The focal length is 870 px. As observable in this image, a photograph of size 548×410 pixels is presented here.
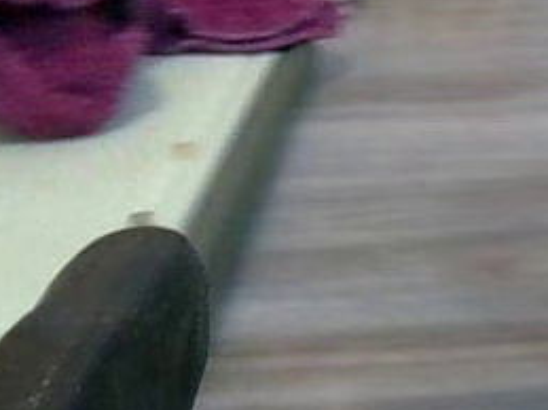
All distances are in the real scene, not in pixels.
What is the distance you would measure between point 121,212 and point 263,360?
0.070m

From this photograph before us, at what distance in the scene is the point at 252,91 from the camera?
14.36 inches

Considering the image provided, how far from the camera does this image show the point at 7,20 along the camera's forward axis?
332 millimetres

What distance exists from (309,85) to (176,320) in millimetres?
343

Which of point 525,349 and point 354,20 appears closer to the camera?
point 525,349

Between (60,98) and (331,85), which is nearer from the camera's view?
(60,98)

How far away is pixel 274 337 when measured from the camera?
9.83 inches

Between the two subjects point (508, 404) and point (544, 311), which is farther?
point (544, 311)

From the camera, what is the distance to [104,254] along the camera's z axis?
9.2cm

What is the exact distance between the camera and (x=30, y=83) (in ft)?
1.057

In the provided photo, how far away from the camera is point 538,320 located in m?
0.243

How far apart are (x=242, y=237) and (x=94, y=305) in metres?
0.219

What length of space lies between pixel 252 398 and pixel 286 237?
0.265 ft

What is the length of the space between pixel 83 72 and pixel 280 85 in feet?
0.282

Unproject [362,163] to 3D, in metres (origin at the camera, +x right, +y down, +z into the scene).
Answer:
(0.037, -0.016, 0.346)

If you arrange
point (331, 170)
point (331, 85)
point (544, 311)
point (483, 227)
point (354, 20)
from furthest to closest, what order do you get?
point (354, 20)
point (331, 85)
point (331, 170)
point (483, 227)
point (544, 311)

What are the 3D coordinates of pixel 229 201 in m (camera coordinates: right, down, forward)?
(-0.013, -0.001, 0.290)

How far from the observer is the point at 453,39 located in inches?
18.94

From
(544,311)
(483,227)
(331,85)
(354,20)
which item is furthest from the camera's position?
(354,20)

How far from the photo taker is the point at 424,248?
284 mm

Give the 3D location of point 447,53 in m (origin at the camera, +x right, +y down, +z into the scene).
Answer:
(0.094, -0.082, 0.456)

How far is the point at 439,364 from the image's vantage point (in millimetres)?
231

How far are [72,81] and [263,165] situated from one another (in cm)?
7.5
